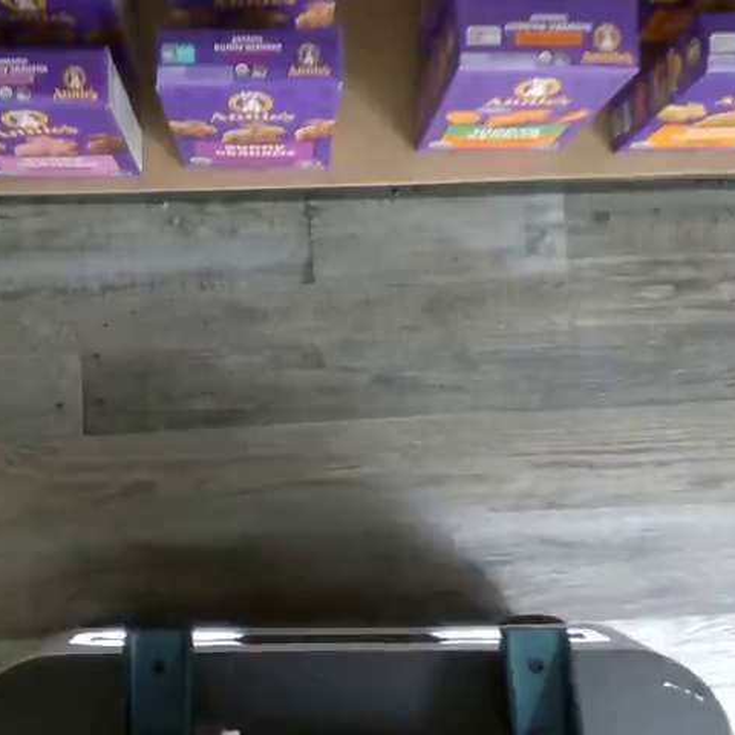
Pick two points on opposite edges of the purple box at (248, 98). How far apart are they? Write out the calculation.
Actual size ≈ 13.6 cm
Endpoints: (161, 98), (339, 98)
Size in the image = 339 - 161 = 178 px
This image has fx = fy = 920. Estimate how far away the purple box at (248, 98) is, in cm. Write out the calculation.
Distance from the camera = focal length × actual size / size in the image = 920 × 13.6 / 178 = 70.3 cm
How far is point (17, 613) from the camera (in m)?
0.909
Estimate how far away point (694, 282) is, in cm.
95.5
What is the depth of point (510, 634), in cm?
57.3
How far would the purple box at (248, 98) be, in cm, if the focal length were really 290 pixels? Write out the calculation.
Distance from the camera = focal length × actual size / size in the image = 290 × 13.6 / 178 = 22.2 cm
